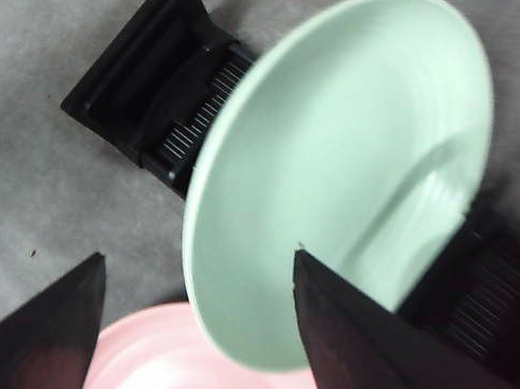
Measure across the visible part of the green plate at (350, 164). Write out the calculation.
Actual size ≈ 19.0 cm
Edges: (210, 338), (458, 12)
Size in the image = √((458 - 210)² + (338 - 12)²) = 410 px
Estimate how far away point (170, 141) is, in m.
0.352
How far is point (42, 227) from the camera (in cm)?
36.9
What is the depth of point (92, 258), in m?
0.116
